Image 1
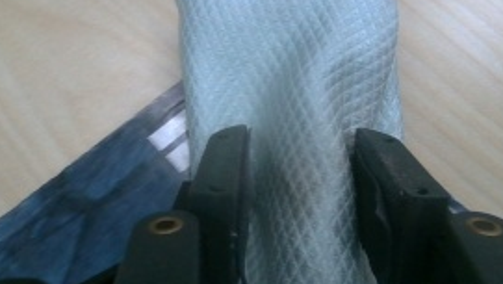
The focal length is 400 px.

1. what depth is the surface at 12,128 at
12.6cm
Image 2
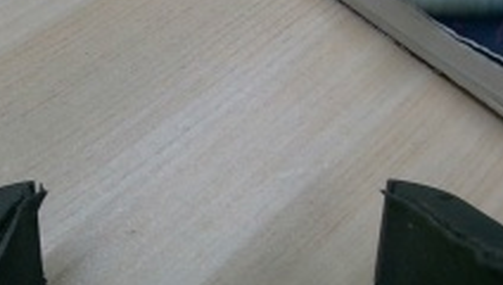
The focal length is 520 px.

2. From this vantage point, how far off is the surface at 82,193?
11.7cm
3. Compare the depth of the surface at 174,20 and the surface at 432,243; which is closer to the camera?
the surface at 432,243
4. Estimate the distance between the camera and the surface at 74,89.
13.0cm
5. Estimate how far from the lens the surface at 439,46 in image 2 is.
14.8cm
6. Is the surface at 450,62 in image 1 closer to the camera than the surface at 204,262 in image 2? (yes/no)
no
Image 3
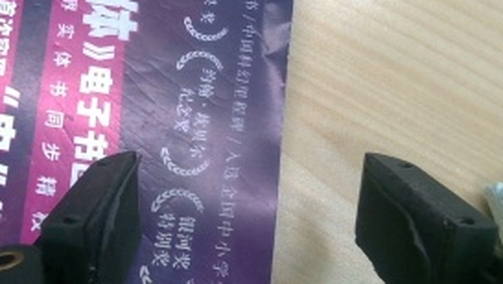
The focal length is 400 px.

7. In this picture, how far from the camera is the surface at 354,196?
13.1cm
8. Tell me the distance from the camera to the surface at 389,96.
14.7cm
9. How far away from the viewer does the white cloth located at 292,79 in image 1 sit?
10.3cm
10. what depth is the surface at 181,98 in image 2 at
13.5cm
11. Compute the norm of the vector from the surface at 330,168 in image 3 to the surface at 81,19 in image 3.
9.4cm
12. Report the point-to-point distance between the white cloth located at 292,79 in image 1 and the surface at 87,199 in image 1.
6.4cm
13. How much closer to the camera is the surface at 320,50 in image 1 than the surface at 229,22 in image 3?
3.5cm
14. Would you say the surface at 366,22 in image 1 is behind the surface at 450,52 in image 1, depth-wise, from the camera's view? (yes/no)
no
